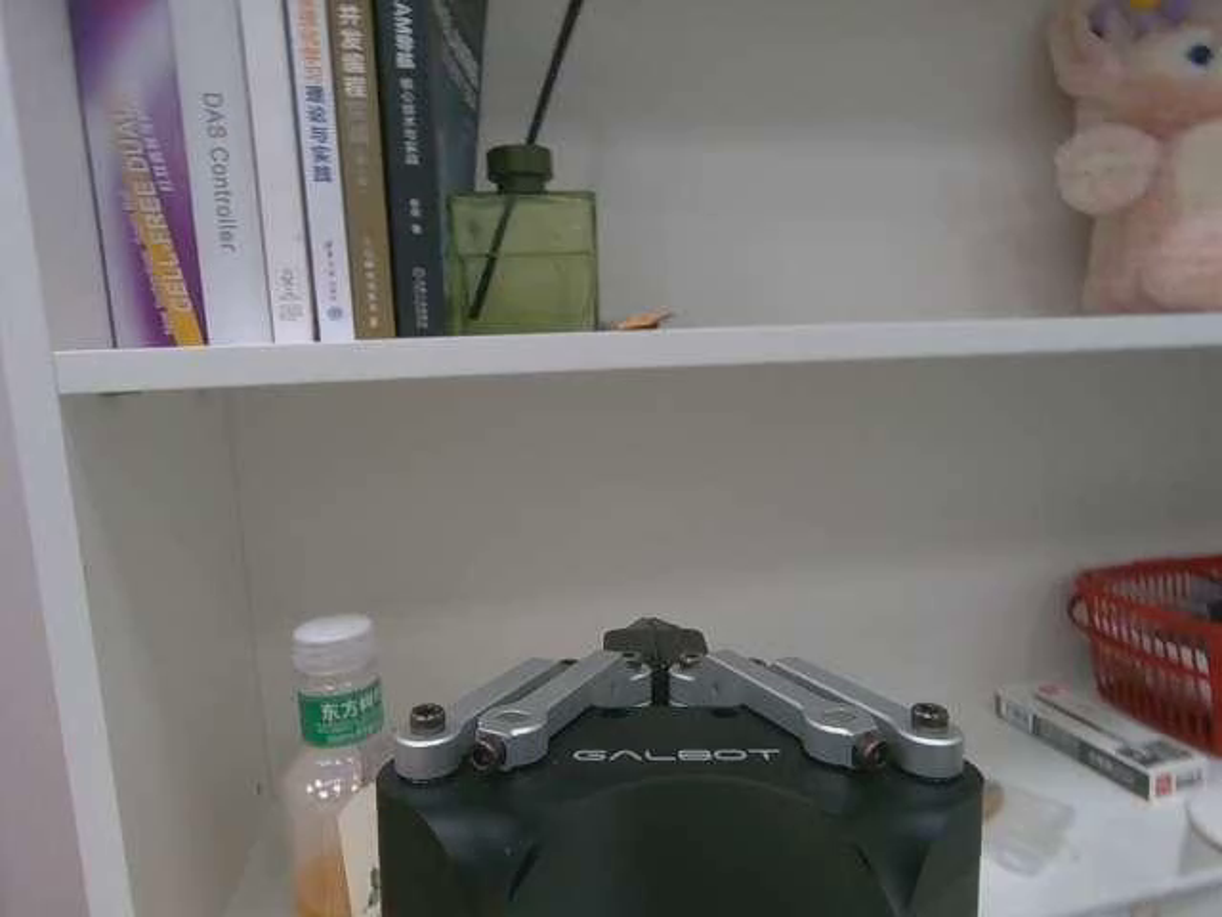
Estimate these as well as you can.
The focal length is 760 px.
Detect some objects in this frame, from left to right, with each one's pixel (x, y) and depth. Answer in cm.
1. book: [126, 71], 35.4 cm
2. book: [207, 39], 35.9 cm
3. book: [264, 31], 35.9 cm
4. book: [327, 176], 37.2 cm
5. plastic bottle: [342, 719], 37.6 cm
6. book: [354, 54], 36.7 cm
7. book: [430, 56], 37.8 cm
8. green glass bottle: [524, 253], 45.7 cm
9. clear plastic container: [1028, 831], 50.0 cm
10. pink plush toy: [1144, 77], 58.3 cm
11. book: [1148, 765], 55.3 cm
12. red plastic basket: [1156, 658], 62.1 cm

